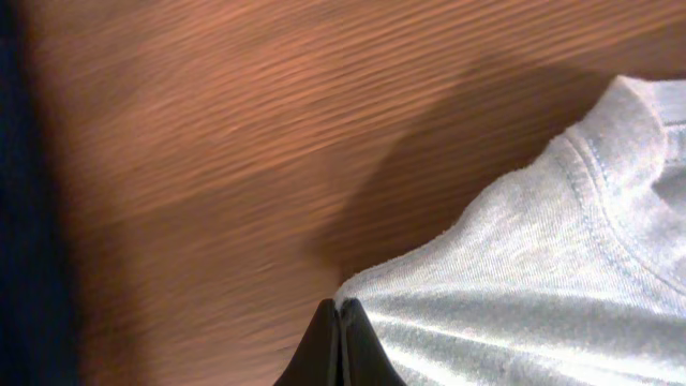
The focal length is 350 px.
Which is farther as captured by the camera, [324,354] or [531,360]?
[531,360]

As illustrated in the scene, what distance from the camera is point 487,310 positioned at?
0.326 ft

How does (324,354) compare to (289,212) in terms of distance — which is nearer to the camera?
(324,354)

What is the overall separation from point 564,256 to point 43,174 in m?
0.168

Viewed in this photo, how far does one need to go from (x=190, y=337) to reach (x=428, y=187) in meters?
0.093

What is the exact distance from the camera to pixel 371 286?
0.102 m

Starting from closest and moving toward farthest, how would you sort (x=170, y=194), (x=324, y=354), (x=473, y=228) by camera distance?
(x=324, y=354) → (x=473, y=228) → (x=170, y=194)

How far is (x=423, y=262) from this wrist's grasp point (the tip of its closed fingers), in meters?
0.028

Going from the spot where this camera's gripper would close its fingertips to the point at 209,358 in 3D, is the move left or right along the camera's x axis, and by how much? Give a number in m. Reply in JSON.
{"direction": "left", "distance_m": 0.044}

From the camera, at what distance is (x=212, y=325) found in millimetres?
116

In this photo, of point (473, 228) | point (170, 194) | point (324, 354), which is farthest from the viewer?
point (170, 194)

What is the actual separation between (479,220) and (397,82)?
0.048 metres

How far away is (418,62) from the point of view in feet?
0.350

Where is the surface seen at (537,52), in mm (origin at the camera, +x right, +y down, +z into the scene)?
(57, -42, 102)

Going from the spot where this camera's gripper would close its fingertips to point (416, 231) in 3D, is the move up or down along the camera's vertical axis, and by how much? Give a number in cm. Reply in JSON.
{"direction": "up", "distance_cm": 2.2}

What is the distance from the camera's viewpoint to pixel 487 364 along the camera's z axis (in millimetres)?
101

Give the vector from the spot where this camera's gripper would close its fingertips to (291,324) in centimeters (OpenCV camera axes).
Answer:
(-1.6, 0.8, 1.7)

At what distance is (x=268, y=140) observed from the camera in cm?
11.3

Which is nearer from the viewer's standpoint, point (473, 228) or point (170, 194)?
point (473, 228)

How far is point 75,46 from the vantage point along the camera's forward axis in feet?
0.401

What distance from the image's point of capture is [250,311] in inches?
4.48

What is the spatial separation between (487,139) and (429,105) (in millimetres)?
20

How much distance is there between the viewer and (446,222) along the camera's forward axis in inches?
4.14

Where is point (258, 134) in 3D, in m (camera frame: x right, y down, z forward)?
(-0.028, -0.019, 0.113)

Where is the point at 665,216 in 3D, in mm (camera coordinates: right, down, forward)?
(85, 6, 91)

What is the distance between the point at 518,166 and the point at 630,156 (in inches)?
1.06

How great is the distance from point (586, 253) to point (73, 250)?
0.541 ft
